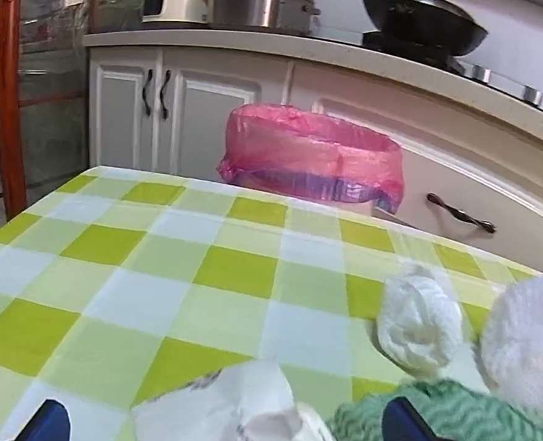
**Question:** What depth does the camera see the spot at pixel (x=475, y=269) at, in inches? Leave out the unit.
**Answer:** 14.9

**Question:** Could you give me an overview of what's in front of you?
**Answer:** I'm looking across a table with a green and white checked covering, with crumpled white items and a green textured fabric near the front. Behind it is a kitchen with pale cabinets, a pink plastic bag lining a bin, and a dark pan up on the counter.

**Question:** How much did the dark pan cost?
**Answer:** Can't tell from the photo.

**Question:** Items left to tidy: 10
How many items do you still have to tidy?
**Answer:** There are 10 items left to tidy.

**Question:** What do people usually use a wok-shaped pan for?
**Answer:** It is normally used for frying or stir-frying food.

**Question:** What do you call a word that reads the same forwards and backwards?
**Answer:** It's called a palindrome.

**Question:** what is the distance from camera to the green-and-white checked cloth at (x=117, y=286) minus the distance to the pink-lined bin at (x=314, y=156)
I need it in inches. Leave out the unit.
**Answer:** -7.5

